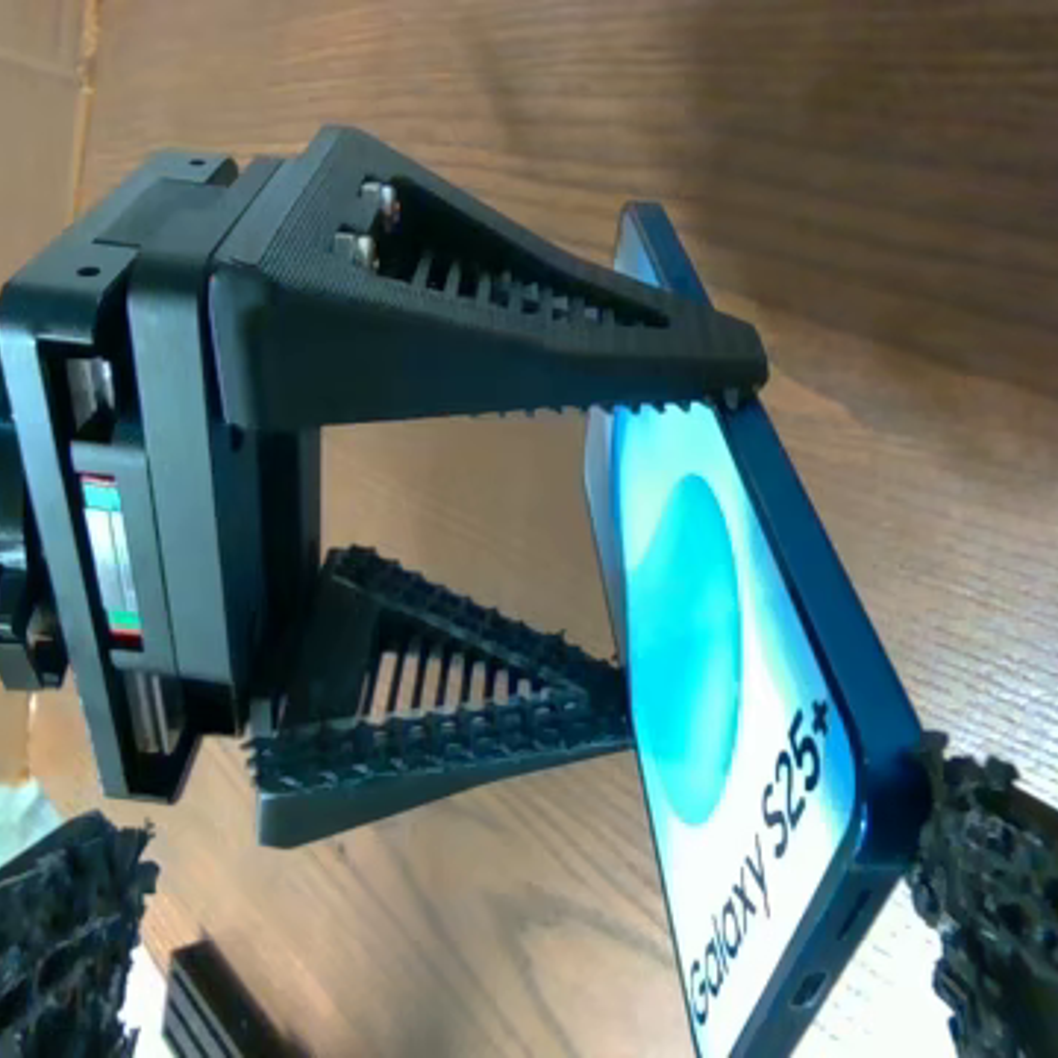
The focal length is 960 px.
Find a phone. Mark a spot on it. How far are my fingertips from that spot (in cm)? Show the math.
Where the fingertips would meet: at (485, 874), depth ≈ 9.5 cm
Phone: at (768, 700), depth ≈ 12.0 cm
Forward = object depth - fingertip depth = 12.0 - 9.5 = 2.5 cm
Right of the fingertips ≈ 3.5 cm
Down from the fingertips ≈ -1.3 cm
Distance = √(forward² + right² + down²) = √(2.5² + 3.5² + (-1.3)²) = 4.5 cm
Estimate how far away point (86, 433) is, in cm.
12.1
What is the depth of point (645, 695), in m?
0.177
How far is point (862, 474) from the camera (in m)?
0.264
